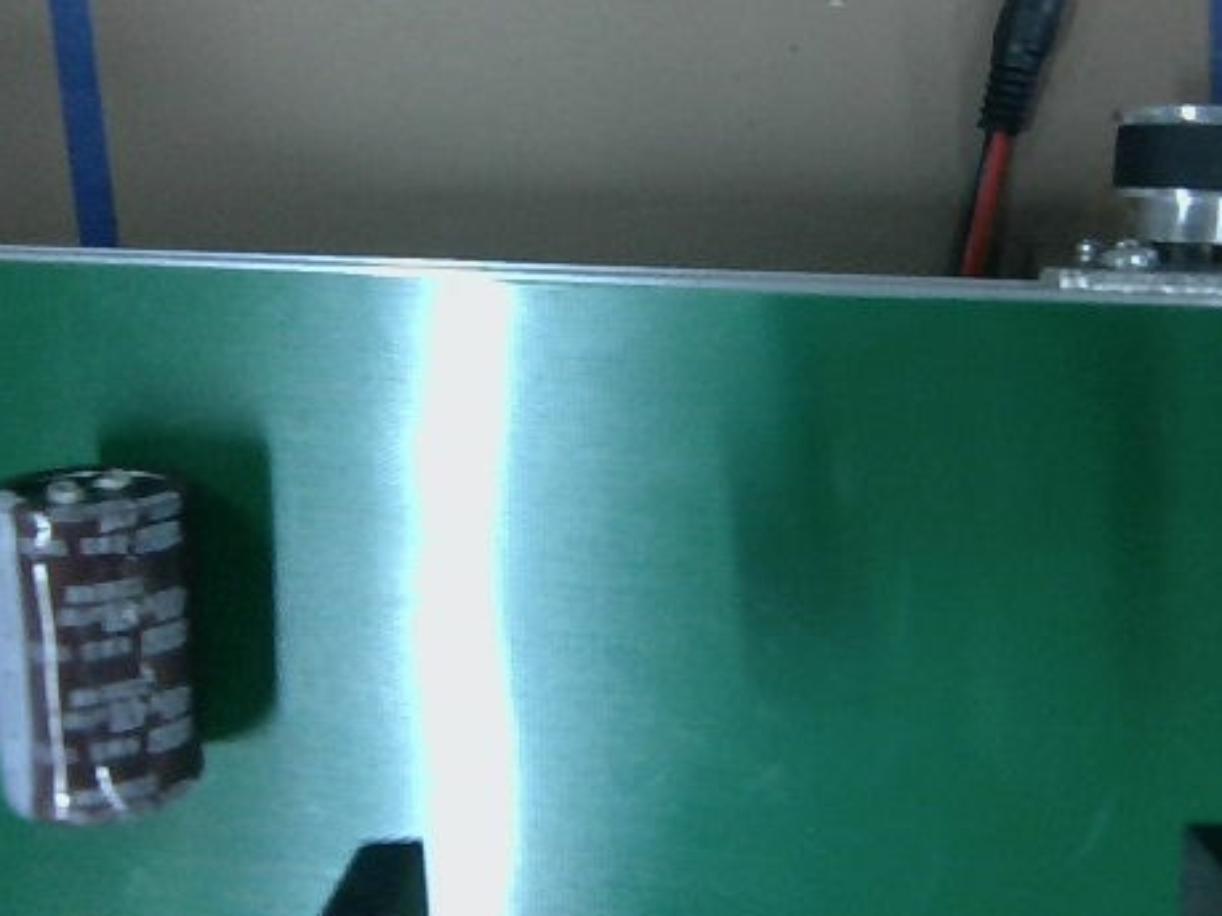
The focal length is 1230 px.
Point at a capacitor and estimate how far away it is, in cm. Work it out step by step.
Position in the image: (97, 736)
Endpoints: (78, 468), (104, 819)
Apparent size = √((104 - 78)² + (819 - 468)²) = 352 px
Physical size ≈ 5.6 cm
Distance = focal length · physical size / apparent size = 1230 · 5.6 / 352 = 19.6 cm
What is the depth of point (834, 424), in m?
0.184
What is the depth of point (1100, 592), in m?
0.180
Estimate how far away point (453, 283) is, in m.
0.192
